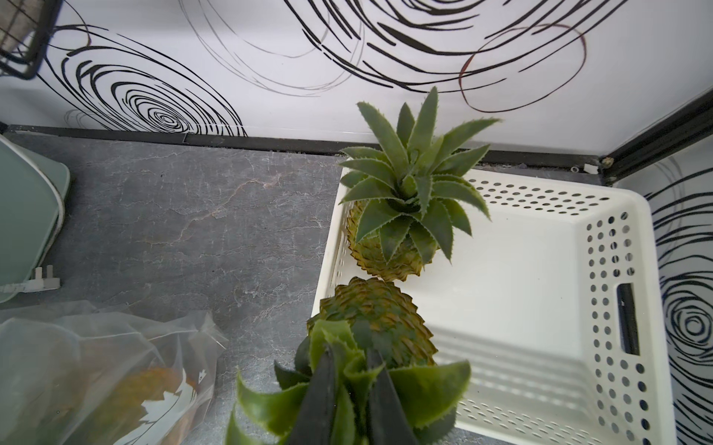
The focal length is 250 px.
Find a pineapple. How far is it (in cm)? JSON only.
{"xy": [407, 186], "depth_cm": 16.4}
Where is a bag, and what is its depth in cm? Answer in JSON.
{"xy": [107, 377], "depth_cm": 15.5}
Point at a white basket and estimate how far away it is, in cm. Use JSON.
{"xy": [516, 309], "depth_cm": 32.5}
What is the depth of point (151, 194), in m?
0.438
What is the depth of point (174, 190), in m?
0.435
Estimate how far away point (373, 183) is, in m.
0.164
